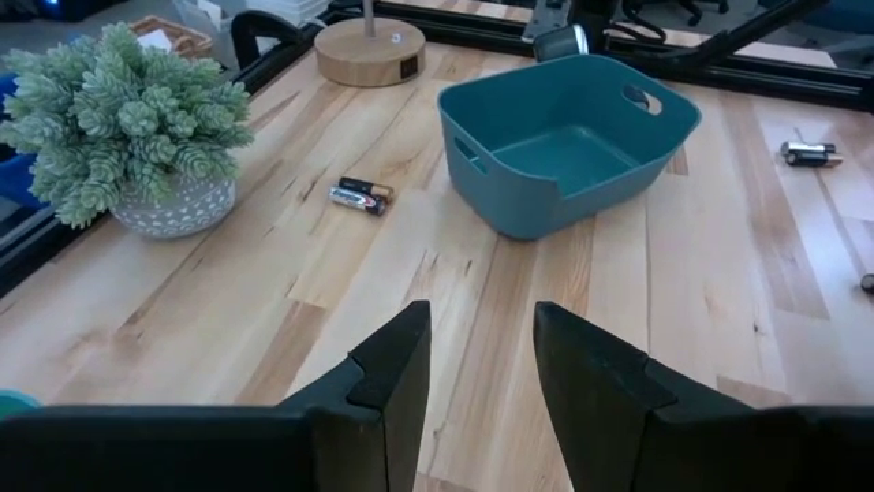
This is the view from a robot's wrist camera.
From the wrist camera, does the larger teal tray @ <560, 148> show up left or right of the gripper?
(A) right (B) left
(A)
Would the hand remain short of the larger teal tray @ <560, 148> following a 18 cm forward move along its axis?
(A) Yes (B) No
(A)
